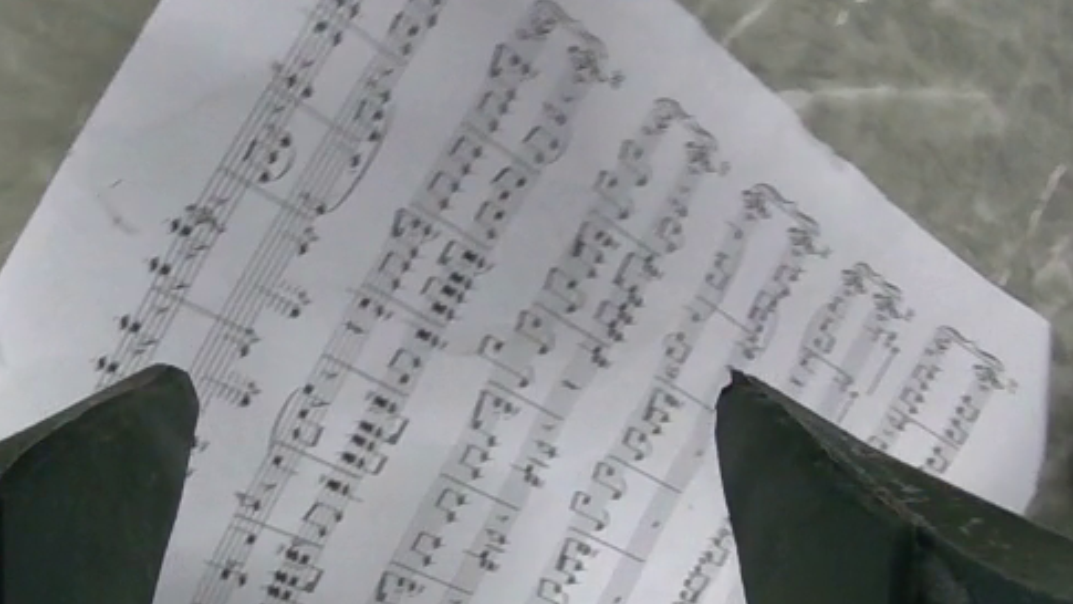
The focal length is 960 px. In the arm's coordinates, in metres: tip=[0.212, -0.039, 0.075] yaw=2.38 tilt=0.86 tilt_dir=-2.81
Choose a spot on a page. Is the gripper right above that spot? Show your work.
Page: at (443, 202)
Where the gripper would land: (316, 310)
Offset right in the image ≈ 0.031 m
Offset up in the image ≈ 0.023 m
Image right, in the arm's axes = (cos(yaw), sin(yaw)) = (cos(2.38), sin(2.38)) = (-0.724, 0.690)
Image up, in the arm's axes = (-sin(yaw), cos(yaw)) = (-0.690, -0.724)
Move = offset right * image right + offset up * image up = 0.031 * (-0.724, 0.690) + 0.023 * (-0.690, -0.724) = (-0.038, 0.005) m
Target = tip + move = (0.212, -0.039) + (-0.038, 0.005) = (0.174, -0.034) m
Length of the move = sqrt((-0.038)^2 + 0.005^2) = 0.038 m
Lined up (within 0.02 m)? 0.038 >= 0.02, so no
